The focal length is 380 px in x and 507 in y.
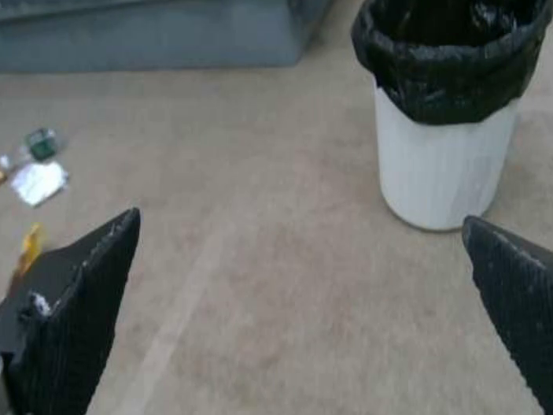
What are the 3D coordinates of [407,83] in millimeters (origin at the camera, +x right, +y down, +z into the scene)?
(175, -124, 530)

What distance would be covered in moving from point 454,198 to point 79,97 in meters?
1.19

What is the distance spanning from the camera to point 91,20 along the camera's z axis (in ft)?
4.11

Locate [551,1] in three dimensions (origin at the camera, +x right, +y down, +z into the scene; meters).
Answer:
(0.340, -0.190, 0.499)

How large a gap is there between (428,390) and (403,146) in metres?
0.27

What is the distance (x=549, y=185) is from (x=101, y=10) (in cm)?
124.0

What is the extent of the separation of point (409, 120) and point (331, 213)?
21.8cm

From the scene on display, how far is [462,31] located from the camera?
0.67 metres

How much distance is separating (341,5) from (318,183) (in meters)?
0.70

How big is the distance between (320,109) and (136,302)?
1.805 feet

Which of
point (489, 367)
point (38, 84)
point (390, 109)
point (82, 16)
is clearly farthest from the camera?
point (38, 84)

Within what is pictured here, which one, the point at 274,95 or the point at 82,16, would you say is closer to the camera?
the point at 274,95

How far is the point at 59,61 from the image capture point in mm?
1409

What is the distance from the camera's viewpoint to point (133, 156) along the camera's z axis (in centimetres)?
99.3

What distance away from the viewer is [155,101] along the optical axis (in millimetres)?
1151

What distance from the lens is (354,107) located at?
0.94m

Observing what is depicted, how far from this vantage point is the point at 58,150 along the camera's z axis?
3.587ft

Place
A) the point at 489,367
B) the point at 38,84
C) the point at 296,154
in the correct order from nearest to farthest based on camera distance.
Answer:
the point at 489,367 → the point at 296,154 → the point at 38,84

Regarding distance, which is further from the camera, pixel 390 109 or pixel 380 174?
pixel 380 174

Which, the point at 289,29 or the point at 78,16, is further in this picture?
the point at 78,16

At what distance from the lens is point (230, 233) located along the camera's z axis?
75.5 cm

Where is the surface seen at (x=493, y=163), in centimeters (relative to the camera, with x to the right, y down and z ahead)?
(32.4, -4.9, 59.2)

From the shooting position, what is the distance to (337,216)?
0.73 metres
